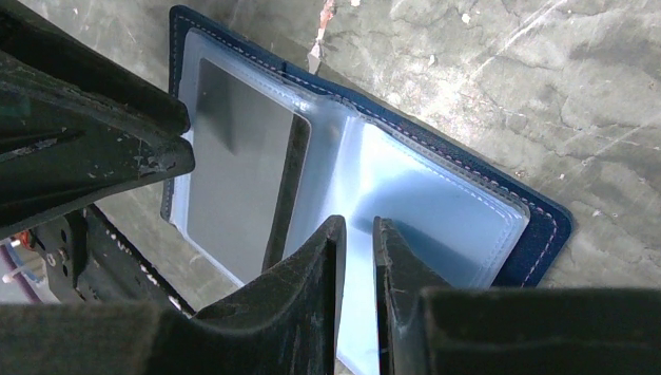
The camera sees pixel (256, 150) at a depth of 6.8 inches.
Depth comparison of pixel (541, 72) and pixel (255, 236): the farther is pixel (255, 236).
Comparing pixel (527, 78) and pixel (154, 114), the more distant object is pixel (154, 114).
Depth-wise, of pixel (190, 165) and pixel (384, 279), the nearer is pixel (384, 279).
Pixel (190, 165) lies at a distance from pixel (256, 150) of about 0.9 inches.
